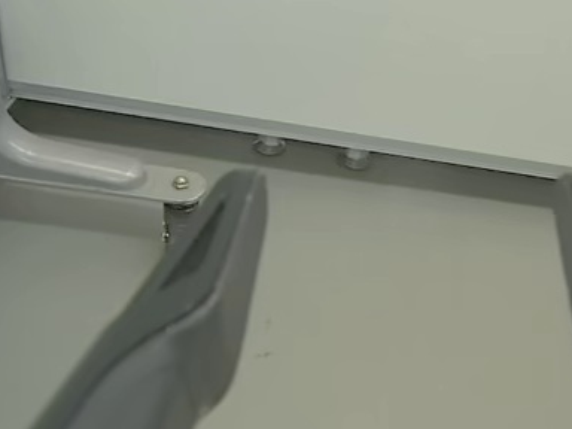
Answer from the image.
Of pixel 423,12 and pixel 423,221, the one sitting further away is pixel 423,221.
From the camera's viewpoint, the closer of pixel 170,197 and pixel 310,207 is pixel 170,197.
The range from the camera to pixel 75,338 is 704 millimeters.
The distance between the lens and pixel 464,399 is 675 millimeters.
The depth of pixel 459,40 is 756 millimeters.
The real-world distance between pixel 423,221 and pixel 170,197 is approximately 307 millimeters.
